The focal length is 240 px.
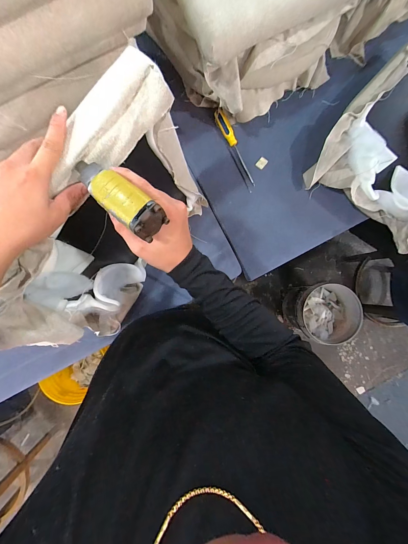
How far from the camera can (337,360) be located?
1476mm

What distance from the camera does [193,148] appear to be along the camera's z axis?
2.529 feet

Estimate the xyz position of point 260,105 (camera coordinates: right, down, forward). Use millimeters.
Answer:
(158, -468, 683)

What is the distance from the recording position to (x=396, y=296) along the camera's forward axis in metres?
1.075

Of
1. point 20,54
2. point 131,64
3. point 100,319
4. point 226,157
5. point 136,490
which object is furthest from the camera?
point 226,157

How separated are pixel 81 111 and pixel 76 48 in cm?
17.2

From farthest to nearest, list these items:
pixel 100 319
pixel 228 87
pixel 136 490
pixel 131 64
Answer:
pixel 100 319 → pixel 228 87 → pixel 131 64 → pixel 136 490

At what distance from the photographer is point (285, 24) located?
1.582 ft

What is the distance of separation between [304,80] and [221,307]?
0.748 metres

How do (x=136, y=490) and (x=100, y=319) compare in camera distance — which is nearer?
(x=136, y=490)

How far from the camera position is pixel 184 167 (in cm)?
56.9

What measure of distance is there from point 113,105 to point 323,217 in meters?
0.703

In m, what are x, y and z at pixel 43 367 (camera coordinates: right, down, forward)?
(-0.497, 0.295, 0.753)

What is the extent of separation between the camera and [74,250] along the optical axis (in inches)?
17.13

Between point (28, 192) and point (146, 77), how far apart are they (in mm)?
212

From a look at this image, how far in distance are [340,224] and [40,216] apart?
82.7 centimetres

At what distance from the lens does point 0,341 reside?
351 mm

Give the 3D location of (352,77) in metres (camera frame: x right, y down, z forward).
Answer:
(0.503, -0.659, 0.824)

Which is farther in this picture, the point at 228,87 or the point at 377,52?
the point at 377,52

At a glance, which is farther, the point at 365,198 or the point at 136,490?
the point at 365,198

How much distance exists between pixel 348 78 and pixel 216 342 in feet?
3.264

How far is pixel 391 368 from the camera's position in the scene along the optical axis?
4.692ft

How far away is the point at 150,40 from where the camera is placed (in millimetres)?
769
